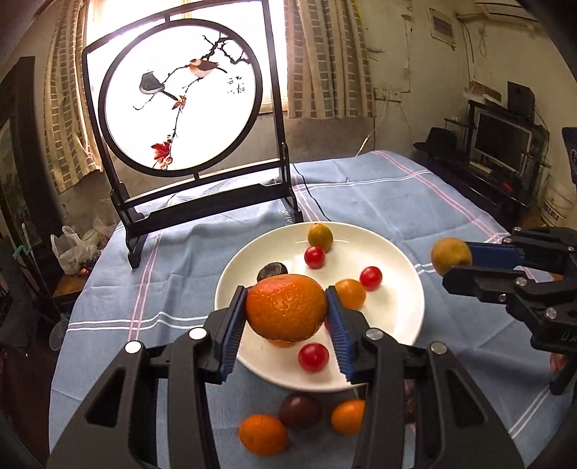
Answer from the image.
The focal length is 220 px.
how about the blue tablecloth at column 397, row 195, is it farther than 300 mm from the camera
Yep.
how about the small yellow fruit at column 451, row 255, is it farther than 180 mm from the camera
Nope.
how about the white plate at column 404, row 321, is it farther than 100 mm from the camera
Yep.
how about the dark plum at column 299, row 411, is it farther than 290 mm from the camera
Nope.
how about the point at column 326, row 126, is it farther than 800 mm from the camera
Yep.
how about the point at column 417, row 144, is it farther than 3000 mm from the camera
Nope.
